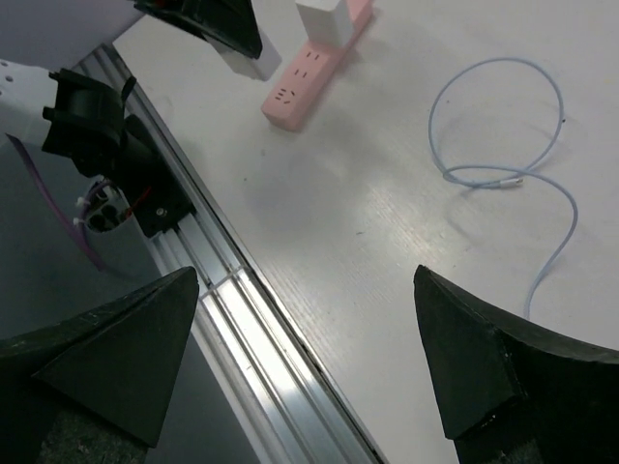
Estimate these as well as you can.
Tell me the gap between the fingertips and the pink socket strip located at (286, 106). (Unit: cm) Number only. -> 34.5
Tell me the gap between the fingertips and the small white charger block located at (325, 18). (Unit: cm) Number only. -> 37.0
